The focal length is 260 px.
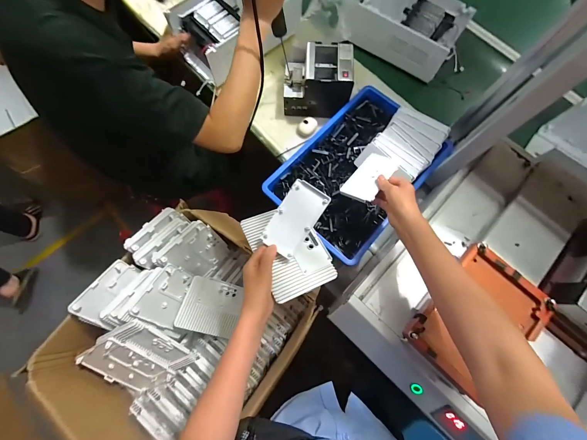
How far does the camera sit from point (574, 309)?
44.2 cm

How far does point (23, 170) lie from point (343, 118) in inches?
50.88

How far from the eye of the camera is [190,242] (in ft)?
1.988

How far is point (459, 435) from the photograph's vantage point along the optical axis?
0.446 meters

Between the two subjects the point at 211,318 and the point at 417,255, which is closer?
the point at 417,255

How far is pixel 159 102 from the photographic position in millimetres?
521

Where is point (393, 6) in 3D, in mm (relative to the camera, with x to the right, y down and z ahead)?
(325, -694, 844)

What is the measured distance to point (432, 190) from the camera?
67.8 cm

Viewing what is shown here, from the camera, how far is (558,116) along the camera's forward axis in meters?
0.727

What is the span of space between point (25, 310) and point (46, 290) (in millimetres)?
118

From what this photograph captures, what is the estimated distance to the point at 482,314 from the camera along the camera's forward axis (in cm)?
32.8

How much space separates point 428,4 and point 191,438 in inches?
45.80

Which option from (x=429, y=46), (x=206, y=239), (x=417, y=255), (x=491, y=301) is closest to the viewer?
(x=491, y=301)

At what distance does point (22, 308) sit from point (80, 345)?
1.149 meters

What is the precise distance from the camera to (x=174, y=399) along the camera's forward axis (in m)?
0.637

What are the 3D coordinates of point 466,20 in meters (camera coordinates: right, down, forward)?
(0.513, -0.594, 0.773)

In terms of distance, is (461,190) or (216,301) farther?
(216,301)

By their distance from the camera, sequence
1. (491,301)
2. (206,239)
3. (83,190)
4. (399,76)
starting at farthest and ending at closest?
(83,190) > (399,76) > (206,239) > (491,301)

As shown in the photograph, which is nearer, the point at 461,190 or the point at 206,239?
the point at 461,190

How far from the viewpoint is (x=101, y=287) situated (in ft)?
1.815

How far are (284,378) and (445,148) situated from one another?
1.087m

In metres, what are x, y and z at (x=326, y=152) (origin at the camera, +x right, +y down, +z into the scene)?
(0.087, -0.177, 0.682)

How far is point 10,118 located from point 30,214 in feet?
1.953
